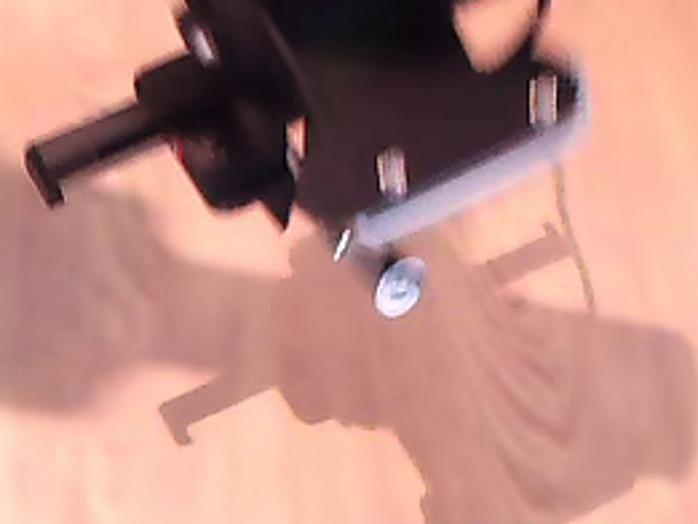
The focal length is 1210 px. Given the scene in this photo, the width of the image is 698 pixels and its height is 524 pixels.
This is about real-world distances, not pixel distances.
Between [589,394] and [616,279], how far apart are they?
0.200 ft

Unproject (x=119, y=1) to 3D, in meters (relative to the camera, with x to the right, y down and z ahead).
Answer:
(-0.109, -0.124, 0.593)

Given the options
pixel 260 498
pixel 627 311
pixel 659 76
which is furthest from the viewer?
pixel 659 76

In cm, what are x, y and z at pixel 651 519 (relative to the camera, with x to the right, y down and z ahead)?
(12.0, 10.3, 47.3)

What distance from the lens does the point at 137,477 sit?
1.518 ft

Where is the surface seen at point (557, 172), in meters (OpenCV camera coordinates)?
(0.097, -0.042, 0.563)

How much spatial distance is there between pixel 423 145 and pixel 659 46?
0.351m

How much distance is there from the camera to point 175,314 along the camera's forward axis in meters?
0.502

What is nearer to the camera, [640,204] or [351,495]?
[351,495]

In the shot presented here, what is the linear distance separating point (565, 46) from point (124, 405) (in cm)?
28.5

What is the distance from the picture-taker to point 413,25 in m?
0.331

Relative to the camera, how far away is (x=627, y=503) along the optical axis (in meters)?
0.476

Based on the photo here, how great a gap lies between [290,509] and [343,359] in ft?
0.227

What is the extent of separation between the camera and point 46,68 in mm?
566

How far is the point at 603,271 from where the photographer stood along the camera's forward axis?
1.756 ft

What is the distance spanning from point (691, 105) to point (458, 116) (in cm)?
32.5

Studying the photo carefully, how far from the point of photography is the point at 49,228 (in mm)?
519

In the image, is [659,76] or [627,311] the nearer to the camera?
[627,311]

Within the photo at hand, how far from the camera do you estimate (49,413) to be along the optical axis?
47.3cm

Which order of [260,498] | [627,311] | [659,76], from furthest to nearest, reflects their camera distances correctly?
[659,76]
[627,311]
[260,498]

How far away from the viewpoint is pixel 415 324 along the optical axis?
0.511 meters

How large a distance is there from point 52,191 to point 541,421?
0.228 metres
